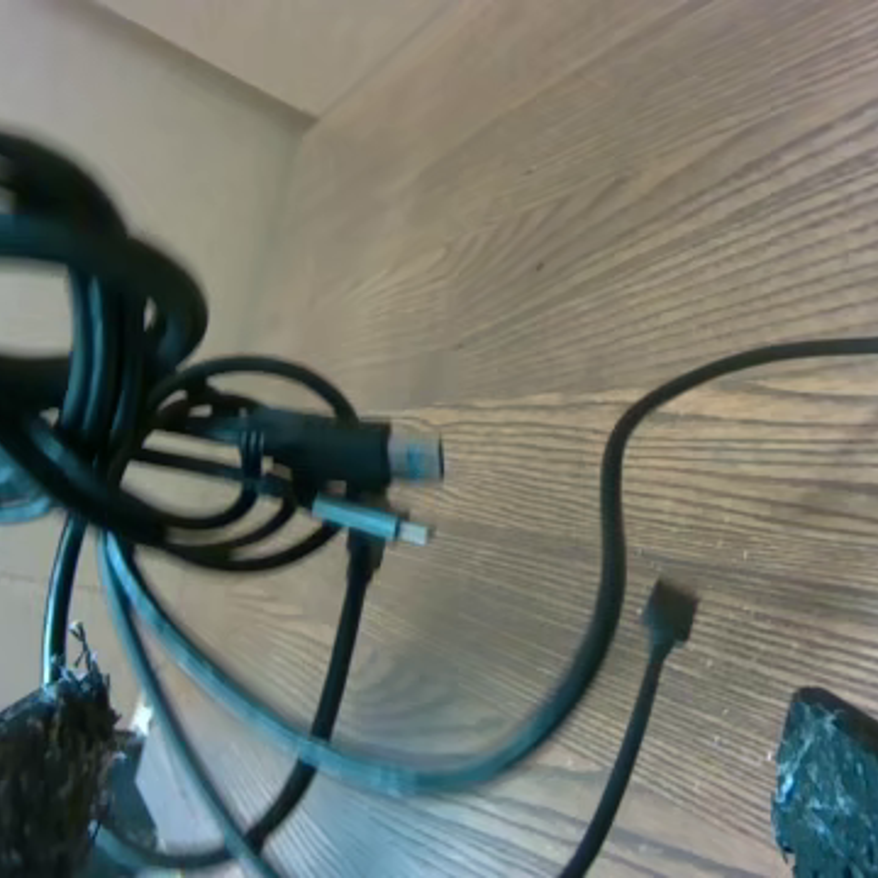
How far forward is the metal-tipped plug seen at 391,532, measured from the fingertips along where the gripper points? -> Something like 0.076 m.
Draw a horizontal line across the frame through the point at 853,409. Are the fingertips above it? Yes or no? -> No.
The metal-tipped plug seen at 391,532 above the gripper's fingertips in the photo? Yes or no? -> Yes.
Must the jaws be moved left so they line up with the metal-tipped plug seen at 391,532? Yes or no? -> Yes
